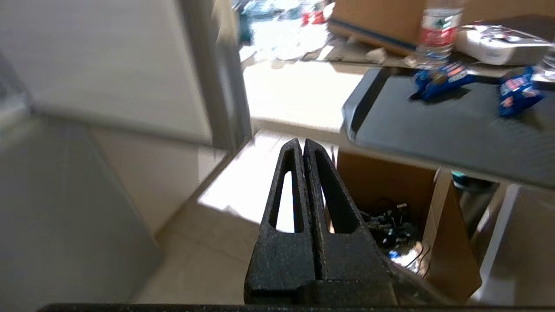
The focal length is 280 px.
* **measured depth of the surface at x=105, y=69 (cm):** 47.7
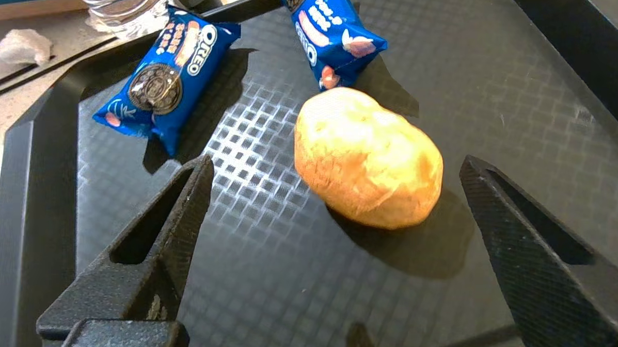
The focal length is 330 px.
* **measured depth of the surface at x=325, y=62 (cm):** 21.8
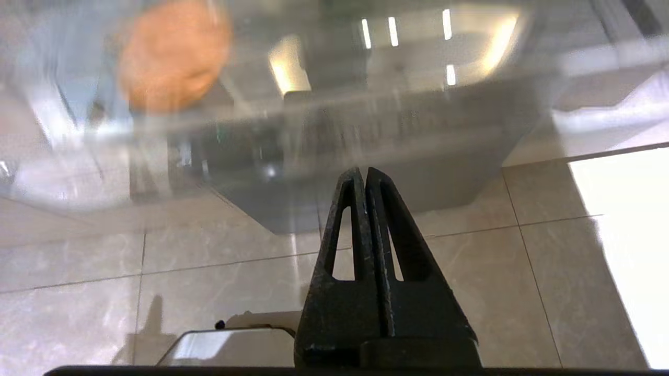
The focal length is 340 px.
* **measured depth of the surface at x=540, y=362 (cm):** 83.0
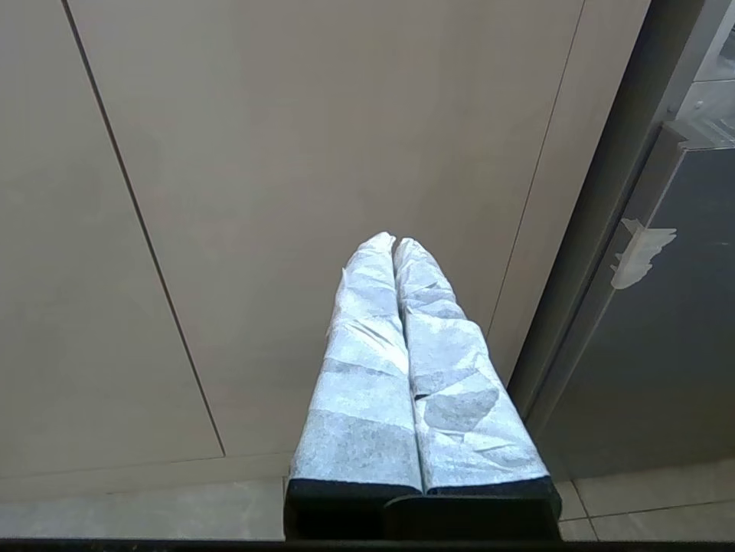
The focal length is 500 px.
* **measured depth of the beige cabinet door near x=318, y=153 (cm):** 55.5
